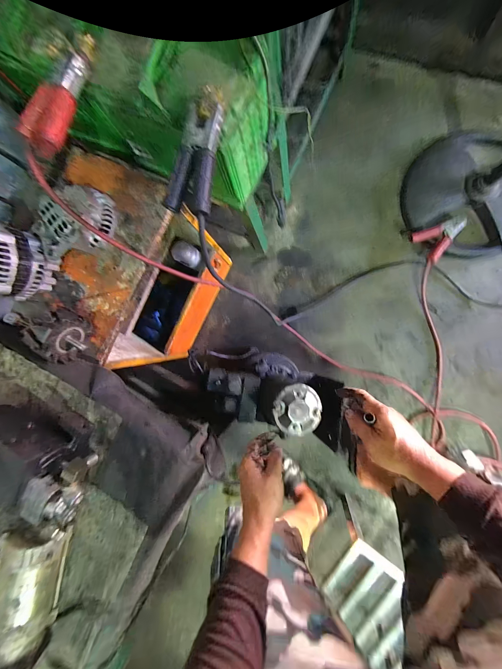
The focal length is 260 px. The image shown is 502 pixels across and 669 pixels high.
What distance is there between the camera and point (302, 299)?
3.070 feet

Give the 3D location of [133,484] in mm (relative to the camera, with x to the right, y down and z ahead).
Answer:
(-213, 271, 462)

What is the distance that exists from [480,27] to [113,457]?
59.44 inches

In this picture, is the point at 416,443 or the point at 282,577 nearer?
the point at 416,443

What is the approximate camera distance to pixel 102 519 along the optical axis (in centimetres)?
47.3

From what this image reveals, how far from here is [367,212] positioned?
909mm

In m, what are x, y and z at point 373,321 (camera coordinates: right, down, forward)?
(0.426, -0.046, 0.892)

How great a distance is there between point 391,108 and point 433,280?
2.000 ft

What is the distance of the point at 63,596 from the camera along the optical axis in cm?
48.3

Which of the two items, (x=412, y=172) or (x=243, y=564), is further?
(x=412, y=172)

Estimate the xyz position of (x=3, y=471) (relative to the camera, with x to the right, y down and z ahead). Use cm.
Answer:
(-37.2, 20.5, 38.4)

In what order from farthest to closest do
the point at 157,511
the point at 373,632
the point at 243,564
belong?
the point at 373,632
the point at 157,511
the point at 243,564

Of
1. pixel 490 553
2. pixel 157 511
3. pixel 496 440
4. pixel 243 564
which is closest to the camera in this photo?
pixel 490 553

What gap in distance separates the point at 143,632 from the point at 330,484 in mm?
976

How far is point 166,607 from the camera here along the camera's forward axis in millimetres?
1029

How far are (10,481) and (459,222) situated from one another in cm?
123.6

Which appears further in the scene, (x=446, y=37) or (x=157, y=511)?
(x=446, y=37)

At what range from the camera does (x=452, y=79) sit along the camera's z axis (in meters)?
0.883

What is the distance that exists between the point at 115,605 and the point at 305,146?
1.261m

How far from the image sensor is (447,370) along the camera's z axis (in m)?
0.850

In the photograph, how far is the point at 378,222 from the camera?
903mm

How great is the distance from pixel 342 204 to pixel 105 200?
2.597ft

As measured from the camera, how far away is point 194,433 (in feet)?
1.588
